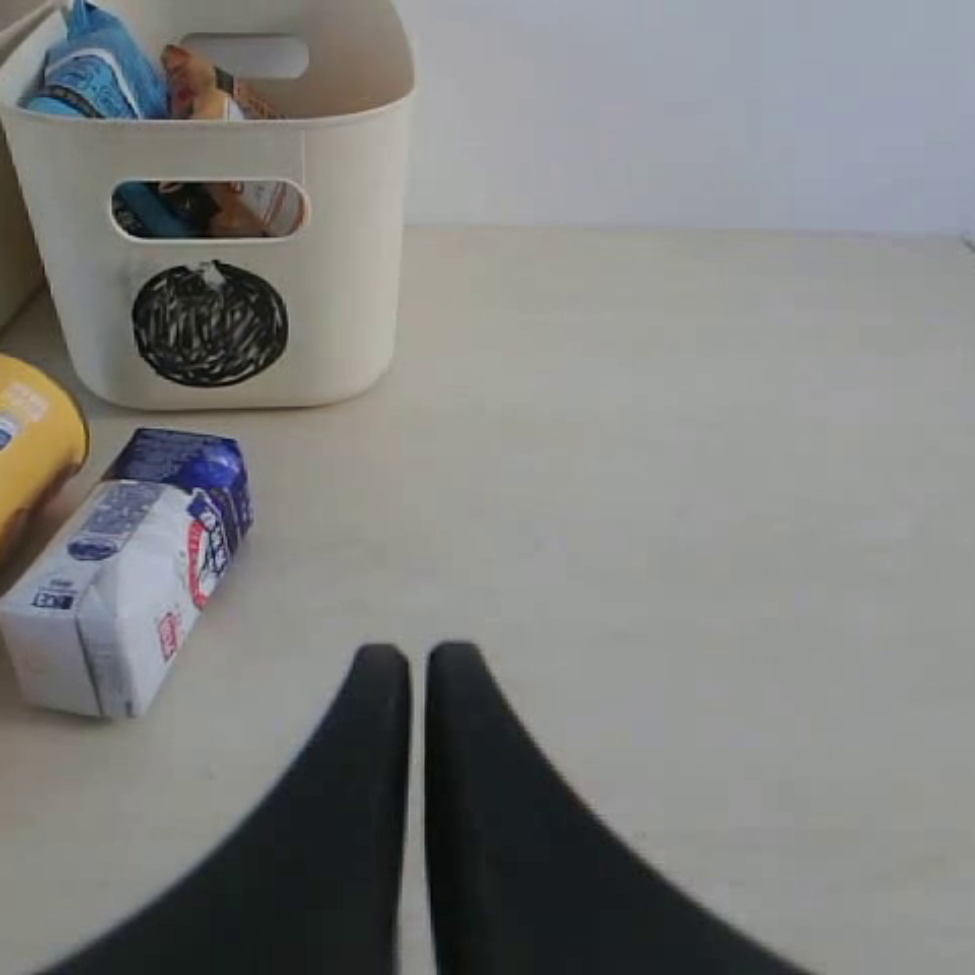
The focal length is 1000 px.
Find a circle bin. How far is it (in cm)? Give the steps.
Position in the image: (317, 289)
Edges: (27, 205), (403, 205)
Apparent size = 403 - 27 = 376 px
Real size ≈ 15.8 cm
Depth = focal length · real size / apparent size = 1000 · 15.8 / 376 = 42.0 cm
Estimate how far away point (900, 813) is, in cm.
31.0
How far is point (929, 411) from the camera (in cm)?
49.8
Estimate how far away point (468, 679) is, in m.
0.106
